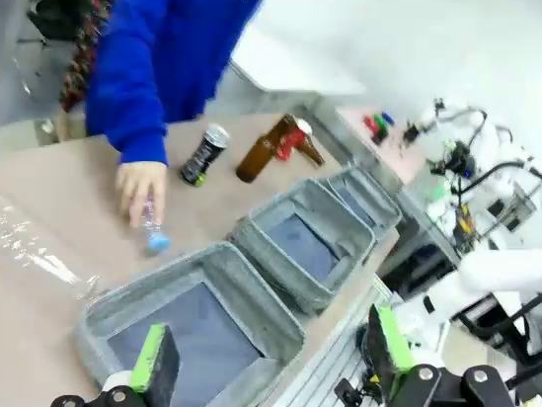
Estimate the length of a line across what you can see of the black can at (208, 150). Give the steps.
Physical size: about 13.2 cm
Endpoints: (187, 182), (223, 129)
Size in the image = sqrt((223 - 187)^2 + (182 - 129)^2) = 64 px
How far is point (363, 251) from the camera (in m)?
0.800
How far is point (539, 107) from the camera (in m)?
2.391
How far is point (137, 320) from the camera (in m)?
0.488
